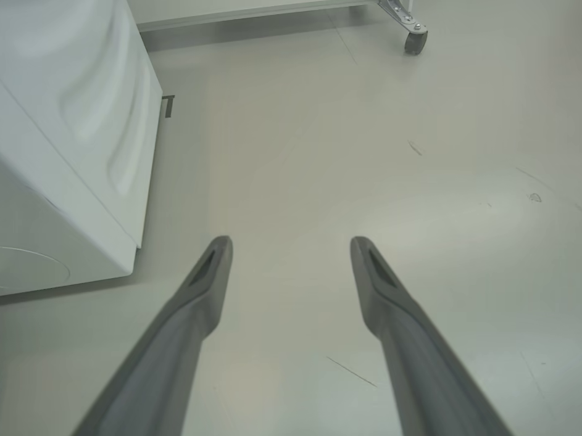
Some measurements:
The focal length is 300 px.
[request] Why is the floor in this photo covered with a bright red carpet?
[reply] The floor isn't carpeted in red; it is a smooth, pale grey-green surface with some scratches.
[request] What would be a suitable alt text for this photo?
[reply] Two grey gripper fingers reach over a bare, scuffed floor beside a white object with a rippled side.
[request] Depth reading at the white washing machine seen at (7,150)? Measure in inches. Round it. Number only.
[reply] 8
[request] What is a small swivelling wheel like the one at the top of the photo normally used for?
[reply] It lets a piece of furniture or equipment roll around easily.
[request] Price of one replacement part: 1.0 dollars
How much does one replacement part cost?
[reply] 1.0 dollars
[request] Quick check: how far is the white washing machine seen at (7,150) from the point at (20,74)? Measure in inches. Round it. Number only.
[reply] 3
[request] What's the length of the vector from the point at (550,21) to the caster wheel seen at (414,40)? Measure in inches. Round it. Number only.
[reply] 18
